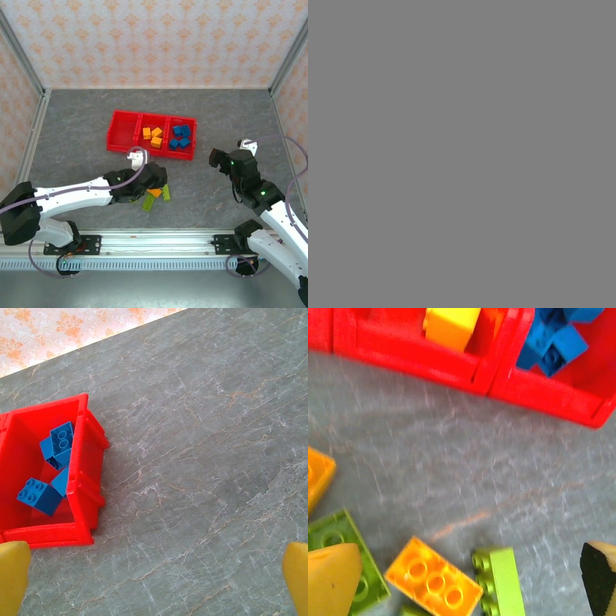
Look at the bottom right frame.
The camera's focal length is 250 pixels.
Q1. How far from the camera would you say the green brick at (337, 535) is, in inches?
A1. 6.5 in

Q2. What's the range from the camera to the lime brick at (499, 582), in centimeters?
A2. 17.6 cm

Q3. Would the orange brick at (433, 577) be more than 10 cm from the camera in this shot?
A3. yes

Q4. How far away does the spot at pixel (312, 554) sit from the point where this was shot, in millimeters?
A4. 83 mm

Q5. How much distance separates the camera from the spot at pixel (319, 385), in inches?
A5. 7.9 in

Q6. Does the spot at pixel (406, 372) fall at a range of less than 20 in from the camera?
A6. yes

